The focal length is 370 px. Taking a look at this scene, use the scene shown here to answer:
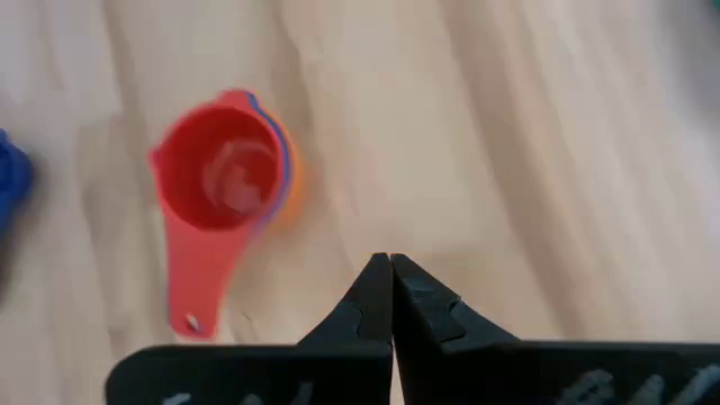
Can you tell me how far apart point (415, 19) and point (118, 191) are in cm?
25.5

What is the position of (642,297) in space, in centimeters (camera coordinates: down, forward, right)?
(6.0, 23.7, 18.8)

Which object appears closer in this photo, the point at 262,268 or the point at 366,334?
the point at 366,334

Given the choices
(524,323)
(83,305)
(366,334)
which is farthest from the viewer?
(83,305)

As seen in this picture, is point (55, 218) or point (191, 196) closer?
point (191, 196)

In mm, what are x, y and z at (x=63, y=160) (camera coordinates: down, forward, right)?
(-36, 278, -225)

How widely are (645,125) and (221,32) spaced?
31.2 cm

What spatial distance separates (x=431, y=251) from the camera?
25.0 cm

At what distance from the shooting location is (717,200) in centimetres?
23.9

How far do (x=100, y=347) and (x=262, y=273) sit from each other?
0.131 m

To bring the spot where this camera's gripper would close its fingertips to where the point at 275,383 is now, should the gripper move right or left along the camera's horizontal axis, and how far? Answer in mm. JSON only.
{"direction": "left", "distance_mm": 19}

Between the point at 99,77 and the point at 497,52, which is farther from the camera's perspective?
the point at 99,77

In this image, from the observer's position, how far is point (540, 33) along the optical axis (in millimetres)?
258

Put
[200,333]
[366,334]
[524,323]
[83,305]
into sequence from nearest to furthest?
[366,334] < [200,333] < [524,323] < [83,305]

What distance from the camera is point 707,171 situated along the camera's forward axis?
241 millimetres

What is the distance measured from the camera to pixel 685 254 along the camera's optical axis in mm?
237

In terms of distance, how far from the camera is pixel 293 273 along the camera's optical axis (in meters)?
0.256

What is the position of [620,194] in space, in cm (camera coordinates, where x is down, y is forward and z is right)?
(-0.9, 24.4, 17.8)

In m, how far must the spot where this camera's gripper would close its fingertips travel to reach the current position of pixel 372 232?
0.145

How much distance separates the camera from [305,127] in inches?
10.43

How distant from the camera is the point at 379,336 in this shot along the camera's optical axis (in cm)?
6.0

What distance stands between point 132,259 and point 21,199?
3.85 inches

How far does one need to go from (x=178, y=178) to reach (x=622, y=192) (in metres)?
0.287

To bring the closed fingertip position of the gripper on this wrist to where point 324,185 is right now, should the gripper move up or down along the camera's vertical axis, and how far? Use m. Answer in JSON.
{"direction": "up", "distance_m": 0.034}

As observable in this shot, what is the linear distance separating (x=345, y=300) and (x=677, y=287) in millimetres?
269

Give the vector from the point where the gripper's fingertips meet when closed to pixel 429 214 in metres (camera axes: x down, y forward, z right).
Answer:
(-0.013, 0.143, 0.040)

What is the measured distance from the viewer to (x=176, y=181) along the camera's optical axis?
0.216 meters
